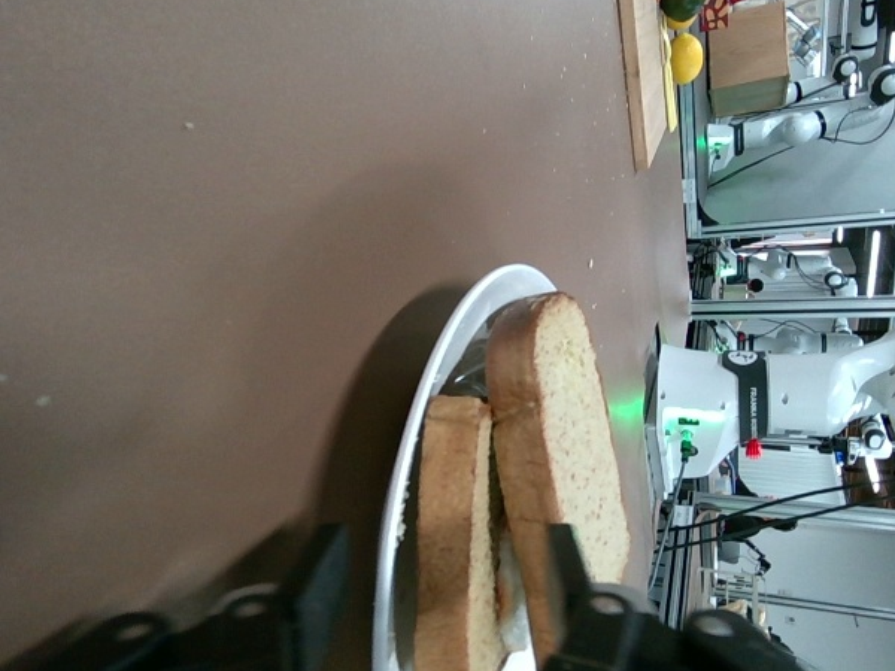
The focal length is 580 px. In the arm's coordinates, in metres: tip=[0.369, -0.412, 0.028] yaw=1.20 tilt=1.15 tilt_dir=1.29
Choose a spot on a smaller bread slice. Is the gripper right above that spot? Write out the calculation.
Smaller bread slice: at (458, 647)
Where the gripper would land: (434, 549)
Gap right in the picture ≈ 0.003 m
Gap up in the picture ≈ -0.029 m
Picture right, in the arm's axes = (cos(yaw), sin(yaw)) = (cos(1.20), sin(1.20)) = (0.362, 0.932)
Picture up, in the arm's axes = (-sin(yaw), cos(yaw)) = (-0.932, 0.362)
Move = gap right * picture right + gap up * picture up = 0.003 * (0.362, 0.932) + (-0.029) * (-0.932, 0.362) = (0.028, -0.008) m
Goal = tip + move = (0.369, -0.412) + (0.028, -0.008) = (0.397, -0.420) m
Length of the move = sqrt(0.028^2 + (-0.008)^2) = 0.029 m
Lined up (within 0.02 m)? 0.029 >= 0.02, so no
